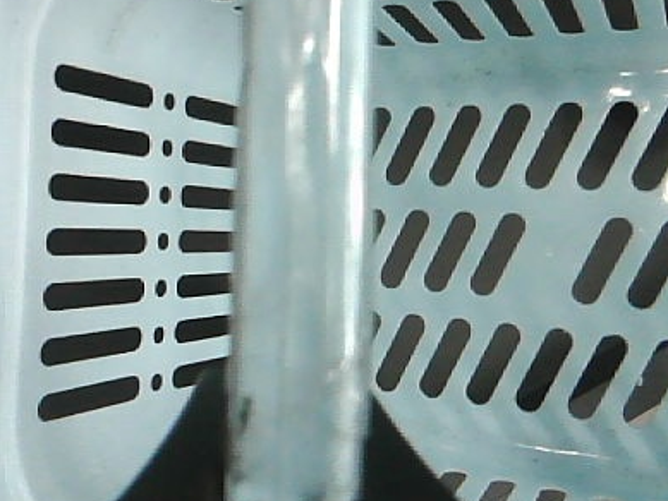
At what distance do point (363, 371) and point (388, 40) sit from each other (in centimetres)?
23.5

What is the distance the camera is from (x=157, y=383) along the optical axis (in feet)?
0.99

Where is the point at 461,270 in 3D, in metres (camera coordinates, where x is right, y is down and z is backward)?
(0.048, 0.008, -0.329)

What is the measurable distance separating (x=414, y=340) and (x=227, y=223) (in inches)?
3.42

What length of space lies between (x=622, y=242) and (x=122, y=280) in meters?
0.17

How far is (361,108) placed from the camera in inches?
3.40

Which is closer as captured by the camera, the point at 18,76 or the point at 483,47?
the point at 18,76

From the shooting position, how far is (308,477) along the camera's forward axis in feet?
0.27

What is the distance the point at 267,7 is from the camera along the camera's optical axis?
8.7 centimetres

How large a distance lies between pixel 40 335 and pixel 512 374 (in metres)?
0.17

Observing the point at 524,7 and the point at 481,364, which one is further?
the point at 481,364

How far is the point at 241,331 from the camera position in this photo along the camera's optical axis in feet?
0.28

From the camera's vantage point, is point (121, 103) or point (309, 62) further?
point (121, 103)

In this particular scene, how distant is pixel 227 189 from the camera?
1.096ft

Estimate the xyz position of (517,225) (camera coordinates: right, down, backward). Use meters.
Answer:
(0.068, -0.009, -0.321)

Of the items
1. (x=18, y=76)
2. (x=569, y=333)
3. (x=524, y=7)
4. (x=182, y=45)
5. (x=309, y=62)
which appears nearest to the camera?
(x=309, y=62)

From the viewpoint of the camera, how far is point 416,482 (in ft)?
0.28

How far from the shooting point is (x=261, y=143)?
0.287 feet

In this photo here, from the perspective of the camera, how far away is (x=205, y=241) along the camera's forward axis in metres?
0.32

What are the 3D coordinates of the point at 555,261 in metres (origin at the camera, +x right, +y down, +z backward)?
(0.080, 0.004, -0.315)

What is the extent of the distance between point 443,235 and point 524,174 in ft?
0.12

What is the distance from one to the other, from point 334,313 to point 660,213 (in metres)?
0.24

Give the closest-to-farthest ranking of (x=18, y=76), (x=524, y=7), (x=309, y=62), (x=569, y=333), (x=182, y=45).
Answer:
(x=309, y=62), (x=18, y=76), (x=524, y=7), (x=182, y=45), (x=569, y=333)
